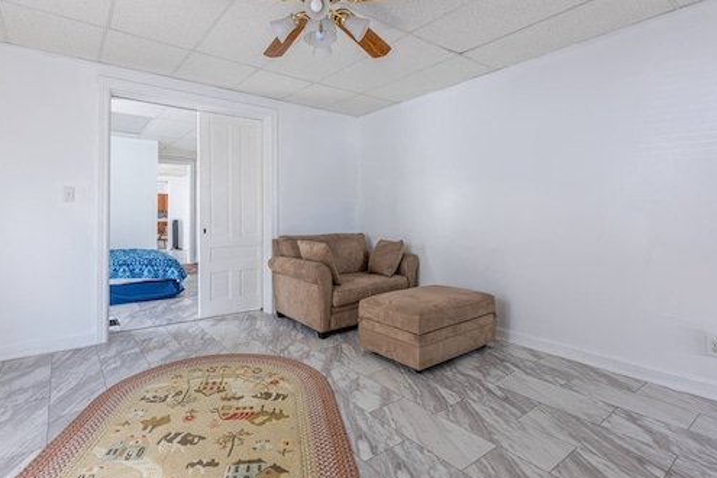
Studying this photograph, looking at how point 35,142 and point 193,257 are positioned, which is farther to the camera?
point 193,257

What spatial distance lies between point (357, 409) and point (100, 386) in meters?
1.73

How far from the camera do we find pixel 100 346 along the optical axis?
2.92 m

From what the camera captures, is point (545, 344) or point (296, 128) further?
point (296, 128)

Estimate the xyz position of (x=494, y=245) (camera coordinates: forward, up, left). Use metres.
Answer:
(3.55, -0.04, -1.25)

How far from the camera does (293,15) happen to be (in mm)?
1843

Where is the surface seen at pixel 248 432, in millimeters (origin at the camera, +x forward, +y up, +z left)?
(1915, -1025, 603)

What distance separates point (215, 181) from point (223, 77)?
115cm

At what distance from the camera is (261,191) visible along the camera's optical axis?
417 centimetres

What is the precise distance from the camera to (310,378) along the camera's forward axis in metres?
2.57

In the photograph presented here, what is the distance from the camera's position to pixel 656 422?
7.37 ft

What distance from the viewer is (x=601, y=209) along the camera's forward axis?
291 cm

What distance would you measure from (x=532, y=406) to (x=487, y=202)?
1.84 metres

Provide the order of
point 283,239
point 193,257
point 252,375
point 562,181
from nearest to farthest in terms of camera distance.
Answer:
point 252,375 < point 562,181 < point 283,239 < point 193,257

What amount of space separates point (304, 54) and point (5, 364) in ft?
11.1

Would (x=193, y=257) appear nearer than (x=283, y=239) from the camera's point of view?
No

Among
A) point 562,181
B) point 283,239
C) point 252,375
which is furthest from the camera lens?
point 283,239

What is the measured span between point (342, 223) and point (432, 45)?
255cm

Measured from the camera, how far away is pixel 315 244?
138 inches

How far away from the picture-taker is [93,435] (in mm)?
1773

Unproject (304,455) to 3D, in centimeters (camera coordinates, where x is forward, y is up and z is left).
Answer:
(176, -103, 27)

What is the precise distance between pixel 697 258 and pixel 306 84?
11.0ft

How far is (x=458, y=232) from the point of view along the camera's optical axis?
3.83 m
